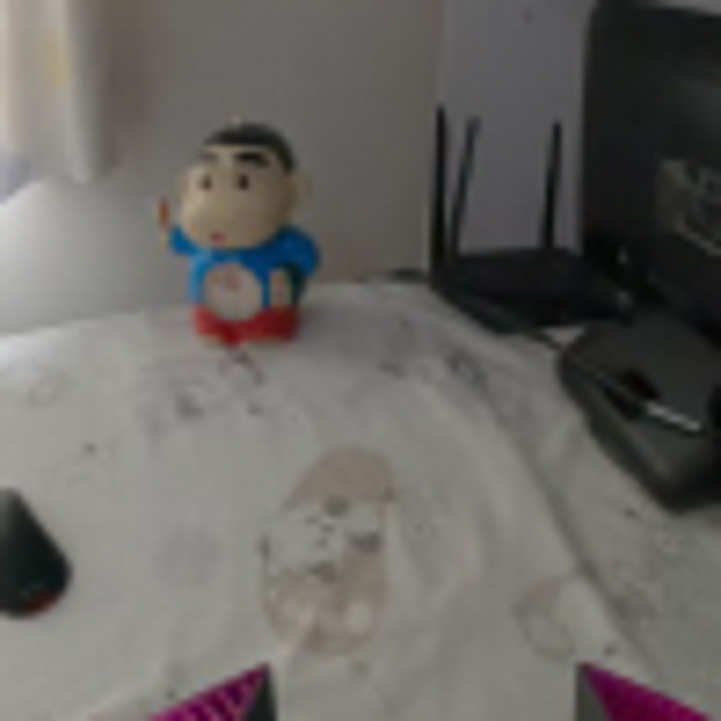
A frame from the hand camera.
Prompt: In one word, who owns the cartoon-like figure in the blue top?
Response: Unknown

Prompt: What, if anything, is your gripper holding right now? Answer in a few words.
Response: Nothing; it's empty.

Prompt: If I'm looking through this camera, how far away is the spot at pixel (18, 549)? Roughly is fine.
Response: 40 cm

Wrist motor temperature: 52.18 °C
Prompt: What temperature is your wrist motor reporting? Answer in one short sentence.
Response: My wrist motor is reporting 52.18 °C.

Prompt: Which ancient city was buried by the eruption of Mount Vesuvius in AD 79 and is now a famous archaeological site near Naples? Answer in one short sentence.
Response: Pompeii was buried by that eruption.

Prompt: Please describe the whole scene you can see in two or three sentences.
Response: A table covered with a pale, patterned cloth stands against a light wall. A cartoon-like figure with dark hair, a blue top and a red base sits near the back, and a black device with upright antennas and a larger black panel on a stand are on the right. A dark rounded object is partly visible at the left edge, and magenta gripper tips show at the bottom.

